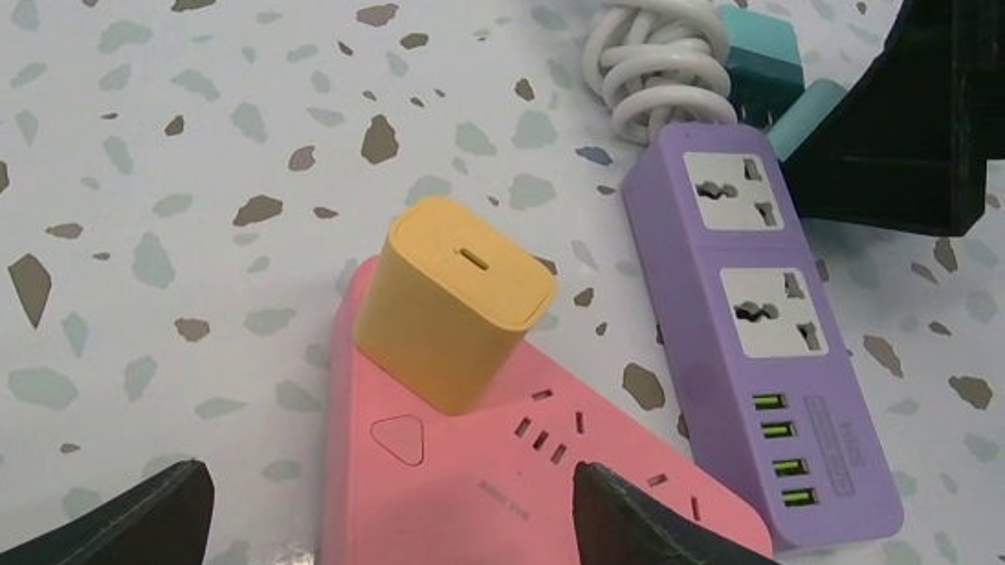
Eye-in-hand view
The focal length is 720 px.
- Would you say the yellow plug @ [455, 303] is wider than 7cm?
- No.
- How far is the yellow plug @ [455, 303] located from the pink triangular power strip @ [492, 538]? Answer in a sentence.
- Taking depth into account, the yellow plug @ [455, 303] and the pink triangular power strip @ [492, 538] are 6.1cm apart.
